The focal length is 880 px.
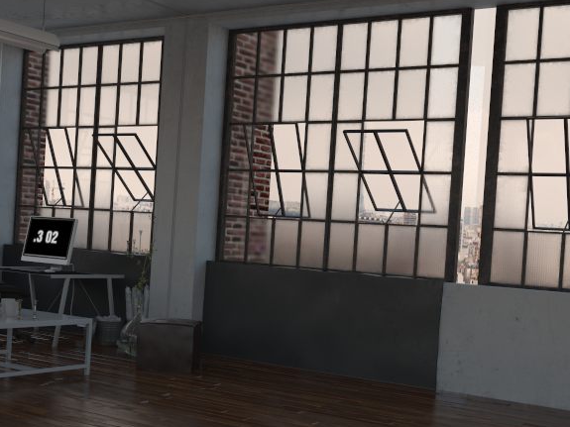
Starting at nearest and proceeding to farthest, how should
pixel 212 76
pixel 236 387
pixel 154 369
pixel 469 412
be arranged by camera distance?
pixel 469 412
pixel 236 387
pixel 154 369
pixel 212 76

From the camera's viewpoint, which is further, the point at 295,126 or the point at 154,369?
the point at 295,126

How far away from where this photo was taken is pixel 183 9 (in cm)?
850

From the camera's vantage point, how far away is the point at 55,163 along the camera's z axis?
399 inches

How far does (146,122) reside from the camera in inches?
370

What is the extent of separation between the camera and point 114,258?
933 centimetres

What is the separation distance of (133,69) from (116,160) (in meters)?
0.97

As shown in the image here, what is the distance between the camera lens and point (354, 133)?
7540 millimetres

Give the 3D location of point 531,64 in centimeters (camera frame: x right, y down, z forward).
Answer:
(197, -119, 697)

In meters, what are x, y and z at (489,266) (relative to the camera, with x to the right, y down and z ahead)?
(1.66, 0.43, 7.04)

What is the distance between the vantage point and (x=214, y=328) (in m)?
8.49

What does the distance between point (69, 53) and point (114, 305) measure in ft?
9.65

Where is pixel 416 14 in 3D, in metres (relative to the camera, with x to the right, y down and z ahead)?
(1.13, -1.70, 7.57)

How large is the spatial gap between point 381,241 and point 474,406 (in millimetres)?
1825

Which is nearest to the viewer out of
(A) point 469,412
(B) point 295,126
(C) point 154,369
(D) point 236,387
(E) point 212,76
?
(A) point 469,412

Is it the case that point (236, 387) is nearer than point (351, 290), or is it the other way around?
point (236, 387)

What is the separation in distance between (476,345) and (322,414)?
172 centimetres

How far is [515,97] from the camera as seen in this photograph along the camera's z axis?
23.1ft

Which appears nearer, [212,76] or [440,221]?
[440,221]

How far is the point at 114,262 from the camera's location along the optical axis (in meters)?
9.33

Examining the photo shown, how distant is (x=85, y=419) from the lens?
5322 millimetres

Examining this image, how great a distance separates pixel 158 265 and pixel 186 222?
55 centimetres

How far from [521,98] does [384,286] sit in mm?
1926
